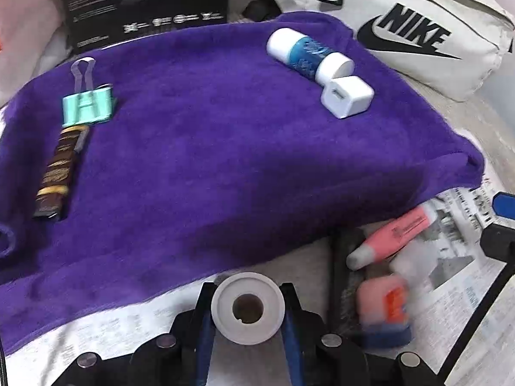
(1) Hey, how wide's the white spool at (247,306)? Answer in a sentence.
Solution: My estimate is 2.8 centimetres.
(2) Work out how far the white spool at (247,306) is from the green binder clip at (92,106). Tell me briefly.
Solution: 18.2 centimetres or so.
